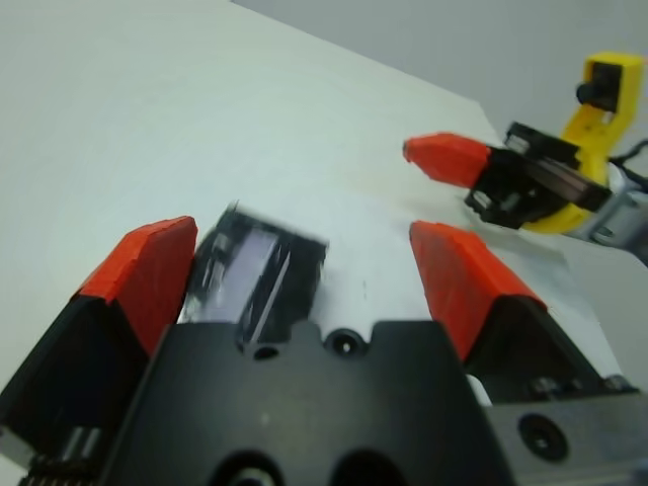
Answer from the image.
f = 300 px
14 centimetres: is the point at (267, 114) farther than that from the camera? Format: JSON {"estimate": true}
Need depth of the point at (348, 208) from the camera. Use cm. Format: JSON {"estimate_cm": 23.4}
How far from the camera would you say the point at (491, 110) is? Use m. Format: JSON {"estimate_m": 0.671}
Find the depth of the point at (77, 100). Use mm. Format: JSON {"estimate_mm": 251}
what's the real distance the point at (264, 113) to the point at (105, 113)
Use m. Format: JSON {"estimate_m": 0.147}
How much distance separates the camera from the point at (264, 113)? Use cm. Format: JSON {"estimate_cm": 32.5}
